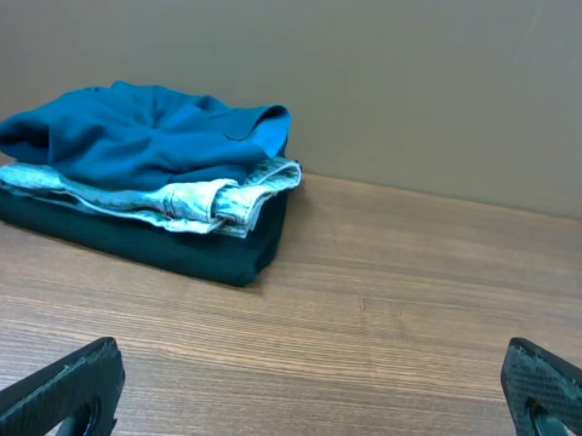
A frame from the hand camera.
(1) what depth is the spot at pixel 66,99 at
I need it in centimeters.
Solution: About 42.5 centimeters.
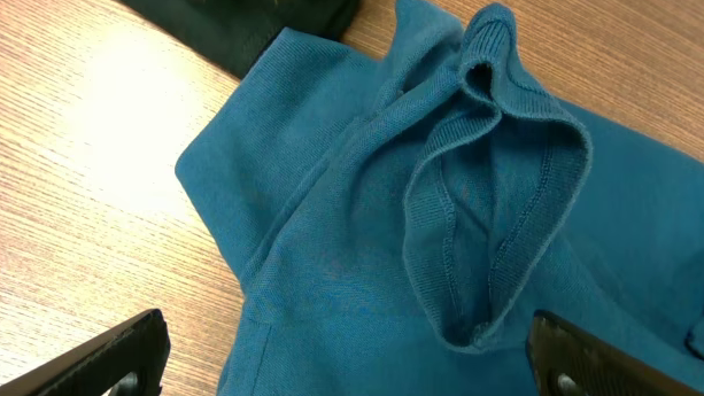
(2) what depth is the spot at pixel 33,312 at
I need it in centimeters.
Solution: About 20.3 centimeters.
